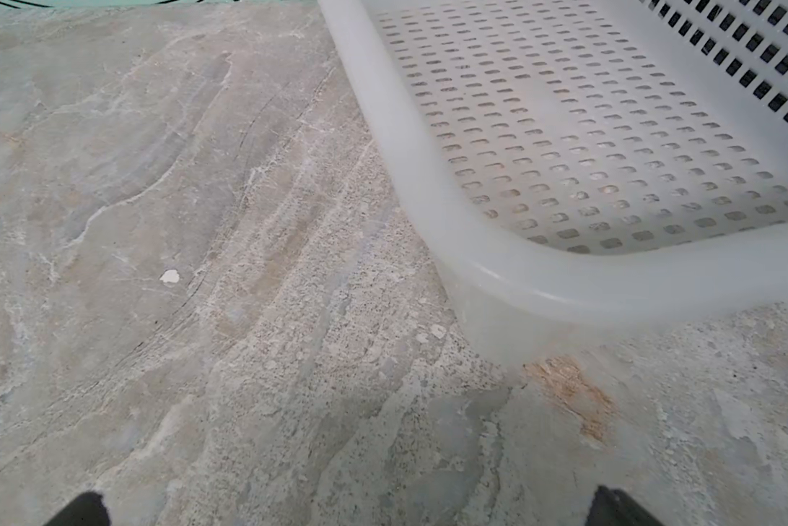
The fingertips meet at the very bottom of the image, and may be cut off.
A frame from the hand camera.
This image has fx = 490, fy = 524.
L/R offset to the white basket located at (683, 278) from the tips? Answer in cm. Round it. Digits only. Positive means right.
7
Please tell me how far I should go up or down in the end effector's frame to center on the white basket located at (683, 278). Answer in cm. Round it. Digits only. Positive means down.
-4
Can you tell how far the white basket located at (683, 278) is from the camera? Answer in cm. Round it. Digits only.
10
